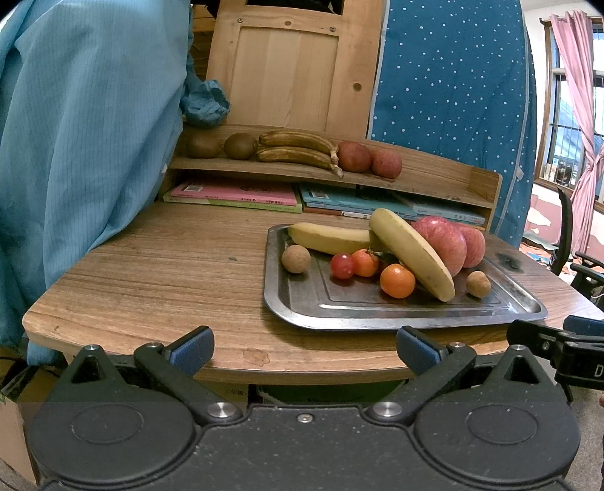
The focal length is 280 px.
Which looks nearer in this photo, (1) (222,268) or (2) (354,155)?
(1) (222,268)

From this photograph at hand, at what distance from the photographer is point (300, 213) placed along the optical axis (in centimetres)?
44.9

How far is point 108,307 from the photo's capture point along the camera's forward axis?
0.562ft

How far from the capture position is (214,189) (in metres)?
0.458

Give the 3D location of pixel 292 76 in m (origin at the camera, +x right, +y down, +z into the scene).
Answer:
(-0.025, -0.376, 0.489)

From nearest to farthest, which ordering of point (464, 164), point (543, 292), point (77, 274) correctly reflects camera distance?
point (77, 274) → point (543, 292) → point (464, 164)

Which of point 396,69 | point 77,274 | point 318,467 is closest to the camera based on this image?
point 318,467

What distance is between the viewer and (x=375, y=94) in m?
0.519

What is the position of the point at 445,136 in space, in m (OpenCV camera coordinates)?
(0.340, -0.301, 0.579)

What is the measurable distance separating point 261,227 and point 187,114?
280mm

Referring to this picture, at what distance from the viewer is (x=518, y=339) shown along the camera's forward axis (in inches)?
4.11

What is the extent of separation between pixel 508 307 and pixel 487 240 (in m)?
0.286

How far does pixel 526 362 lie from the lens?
0.231 ft

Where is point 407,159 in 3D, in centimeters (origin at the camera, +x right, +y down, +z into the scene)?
(22.6, -22.3, 57.1)

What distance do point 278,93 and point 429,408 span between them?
1.937 feet

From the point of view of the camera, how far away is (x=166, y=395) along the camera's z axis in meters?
0.061

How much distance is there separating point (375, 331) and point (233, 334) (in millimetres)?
100

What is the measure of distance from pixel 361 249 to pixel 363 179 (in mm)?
238

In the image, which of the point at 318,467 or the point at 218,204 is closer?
the point at 318,467

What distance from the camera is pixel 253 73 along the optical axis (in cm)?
47.9

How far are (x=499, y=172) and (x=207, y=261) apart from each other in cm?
72.1

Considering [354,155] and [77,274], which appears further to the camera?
[354,155]

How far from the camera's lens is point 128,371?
0.264 feet
